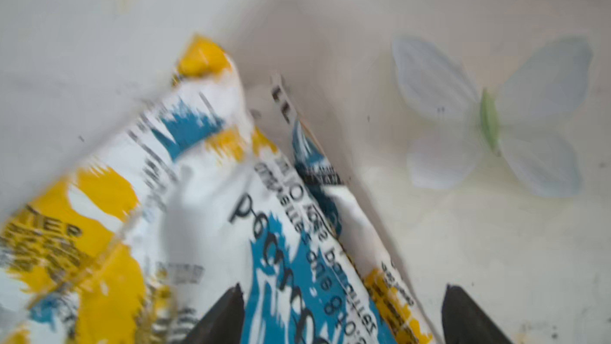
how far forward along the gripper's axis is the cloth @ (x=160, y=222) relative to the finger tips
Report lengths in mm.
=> 49 mm in the pointing direction.
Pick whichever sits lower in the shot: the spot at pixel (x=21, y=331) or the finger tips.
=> In the shot, the spot at pixel (x=21, y=331) appears lower than the finger tips.
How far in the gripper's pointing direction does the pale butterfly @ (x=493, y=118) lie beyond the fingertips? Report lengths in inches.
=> About 3.3 in.
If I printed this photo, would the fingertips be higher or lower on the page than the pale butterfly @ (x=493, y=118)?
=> The fingertips are lower in the photo.
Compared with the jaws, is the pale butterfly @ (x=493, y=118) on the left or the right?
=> Looks like right.
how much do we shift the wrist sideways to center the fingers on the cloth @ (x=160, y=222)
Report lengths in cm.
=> That's 8.7 cm to the left.
